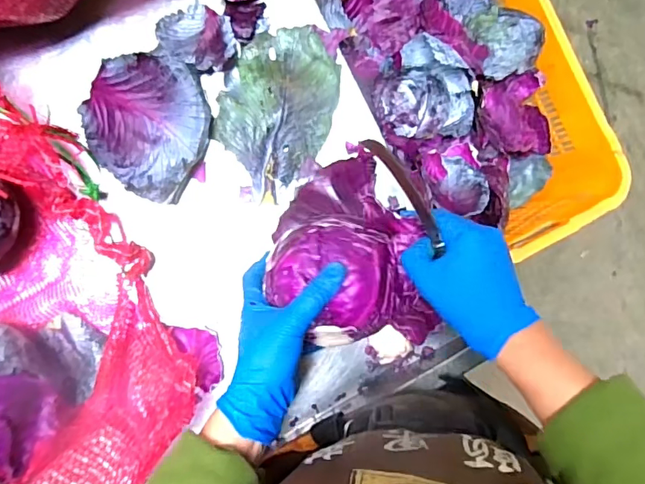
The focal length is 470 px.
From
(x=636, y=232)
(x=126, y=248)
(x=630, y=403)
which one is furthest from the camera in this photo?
(x=636, y=232)

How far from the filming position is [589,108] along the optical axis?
0.84 metres

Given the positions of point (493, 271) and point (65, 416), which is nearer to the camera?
point (493, 271)

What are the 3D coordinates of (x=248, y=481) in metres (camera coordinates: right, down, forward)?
(-0.054, 0.173, 0.362)

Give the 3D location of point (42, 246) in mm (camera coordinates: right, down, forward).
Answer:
(-301, 3, 517)

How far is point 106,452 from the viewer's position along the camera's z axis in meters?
0.43

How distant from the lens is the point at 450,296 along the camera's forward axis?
0.40 m

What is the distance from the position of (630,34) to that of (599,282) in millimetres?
797

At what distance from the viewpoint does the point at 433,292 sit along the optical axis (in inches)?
16.12

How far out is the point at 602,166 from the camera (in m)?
0.86

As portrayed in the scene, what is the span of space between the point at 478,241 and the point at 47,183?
423 millimetres

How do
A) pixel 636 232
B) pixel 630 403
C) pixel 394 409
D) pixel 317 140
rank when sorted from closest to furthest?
pixel 630 403
pixel 394 409
pixel 317 140
pixel 636 232

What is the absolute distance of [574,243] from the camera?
1.45 meters

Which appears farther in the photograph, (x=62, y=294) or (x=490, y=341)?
(x=62, y=294)

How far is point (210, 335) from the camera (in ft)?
1.73

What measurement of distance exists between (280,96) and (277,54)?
6.4 cm

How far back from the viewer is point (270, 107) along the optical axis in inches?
19.72

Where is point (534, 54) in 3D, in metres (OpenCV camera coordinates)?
(0.380, -0.335, 0.820)

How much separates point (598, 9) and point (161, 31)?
58.27 inches

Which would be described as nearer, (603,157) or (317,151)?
(317,151)

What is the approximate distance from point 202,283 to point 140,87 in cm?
29.0

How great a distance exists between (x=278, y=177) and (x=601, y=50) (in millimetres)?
1425

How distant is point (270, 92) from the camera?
510 mm
